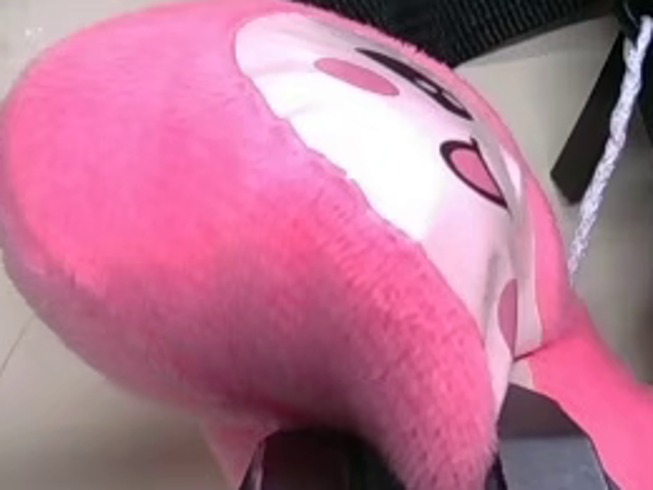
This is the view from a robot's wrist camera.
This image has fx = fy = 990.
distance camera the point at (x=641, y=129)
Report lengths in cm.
17.1 centimeters
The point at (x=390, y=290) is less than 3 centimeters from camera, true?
No
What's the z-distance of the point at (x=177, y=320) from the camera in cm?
7.7 centimeters
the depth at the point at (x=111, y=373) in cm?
8.3 centimeters
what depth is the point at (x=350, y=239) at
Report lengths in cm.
7.2 centimeters
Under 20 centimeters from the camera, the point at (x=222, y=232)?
Yes
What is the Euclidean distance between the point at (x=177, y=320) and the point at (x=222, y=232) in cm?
0.8 centimeters
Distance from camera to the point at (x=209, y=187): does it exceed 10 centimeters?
No
